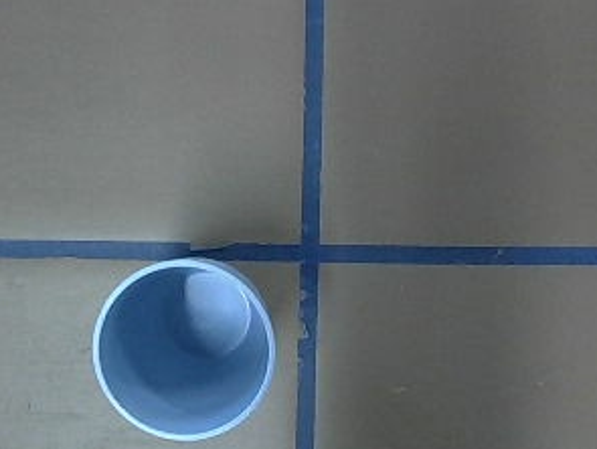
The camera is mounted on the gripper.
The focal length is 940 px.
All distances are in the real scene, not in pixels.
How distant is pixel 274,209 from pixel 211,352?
8.5 centimeters.

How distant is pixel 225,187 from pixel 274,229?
3.4 centimeters.

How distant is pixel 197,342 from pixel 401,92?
17.3 centimeters.

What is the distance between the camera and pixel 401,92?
50.0 centimeters.

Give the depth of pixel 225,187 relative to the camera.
50.2 centimeters.

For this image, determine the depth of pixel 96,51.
49.7 centimeters.

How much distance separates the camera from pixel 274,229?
50.4 centimeters.

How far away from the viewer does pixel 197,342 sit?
50.5 centimeters.

